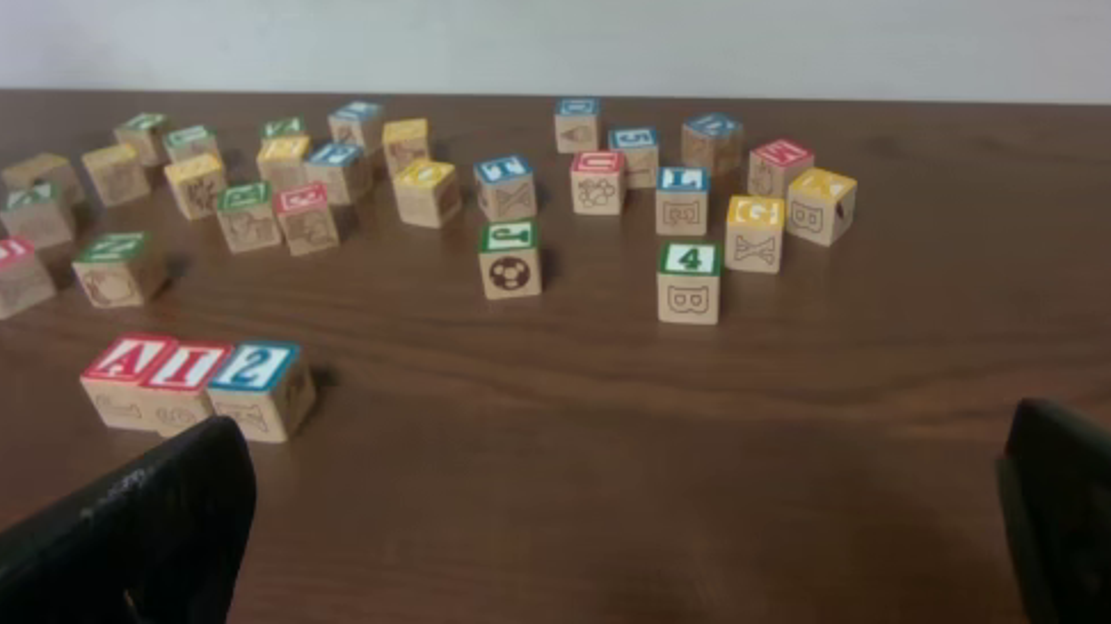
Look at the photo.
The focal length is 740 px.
I'm curious how wide the cube at (819,190) is. No need to be exact. Don't use digits.
Four centimetres.
Say the depth of the block at (261,387). No need to be exact. Don't use digits.
Thirty centimetres.
